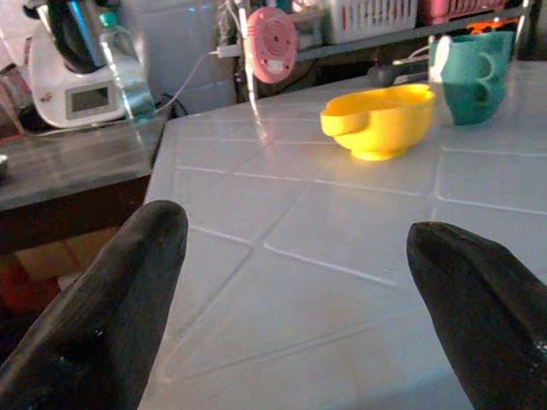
Would turning the camera right reduce the error in centring the mug?
(1) no (2) yes
-> 2
To hold on to the mug with a single half-width crop, which side should I cut away, left or right?
(1) right (2) left
-> 2
Moving the yellow bowl located at (374,123) away from the photo's centre by pulling: which side is the puller on, left or right?
(1) left (2) right
-> 2
